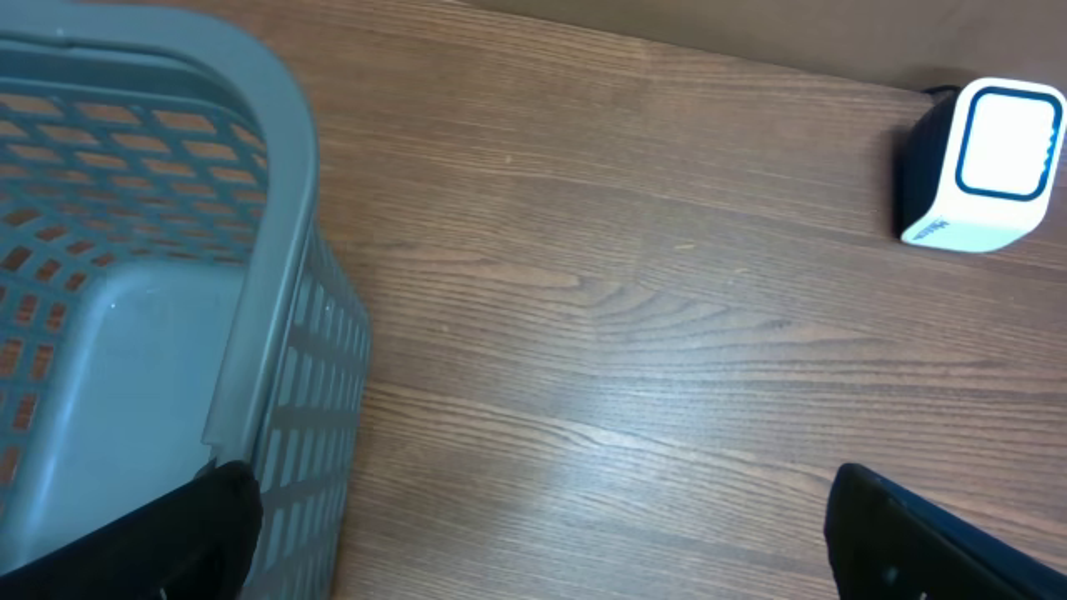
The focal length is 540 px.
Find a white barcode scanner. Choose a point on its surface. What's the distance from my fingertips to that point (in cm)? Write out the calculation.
Where the fingertips would meet: pixel (531, 493), depth ≈ 9.5 cm
White barcode scanner: pixel (979, 159), depth ≈ 43.0 cm
Forward = object depth − fingertip depth = 43.0 − 9.5 = 33.5 cm
Right of the fingertips ≈ 35.6 cm
Down from the fingertips ≈ -14.9 cm
Straight-line distance = √(forward² + right² + down²) = √(33.5² + 35.6² + (-14.9)²) = 51.1 cm
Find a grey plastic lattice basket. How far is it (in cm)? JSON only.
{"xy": [187, 340], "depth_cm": 44.3}
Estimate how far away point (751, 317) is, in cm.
47.0
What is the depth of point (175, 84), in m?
0.213
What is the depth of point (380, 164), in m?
0.497
